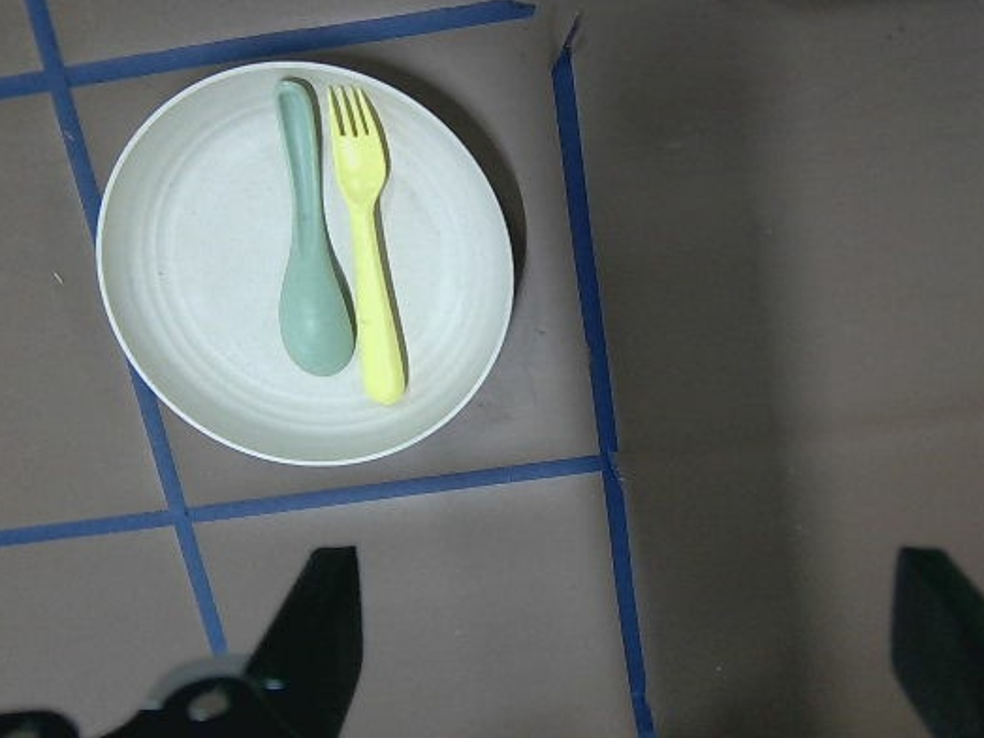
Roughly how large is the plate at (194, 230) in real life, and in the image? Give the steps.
Actual span: about 20.0 cm
Edge pixels: (98, 263), (510, 263)
Span in pixels = 510 - 98 = 412 px
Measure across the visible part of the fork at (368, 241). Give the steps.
Actual span: about 16.0 cm
Edge pixels: (353, 87), (384, 403)
Span in pixels = sqrt((384 - 353)^2 + (403 - 87)^2) = 318 px
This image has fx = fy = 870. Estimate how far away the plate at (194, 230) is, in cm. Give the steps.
Depth = focal length * actual span / span in pixels = 870 * 20.0 / 412 = 42.2 cm
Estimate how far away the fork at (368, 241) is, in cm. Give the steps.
Depth = focal length * actual span / span in pixels = 870 * 16.0 / 318 = 43.8 cm
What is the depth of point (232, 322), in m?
0.455
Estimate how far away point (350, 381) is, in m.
0.463
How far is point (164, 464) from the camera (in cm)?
47.8
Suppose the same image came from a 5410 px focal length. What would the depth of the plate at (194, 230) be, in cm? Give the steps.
Depth = focal length * actual span / span in pixels = 5410 * 20.0 / 412 = 262.6 cm
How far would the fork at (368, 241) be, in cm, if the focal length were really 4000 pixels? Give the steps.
Depth = focal length * actual span / span in pixels = 4000 * 16.0 / 318 = 201.3 cm
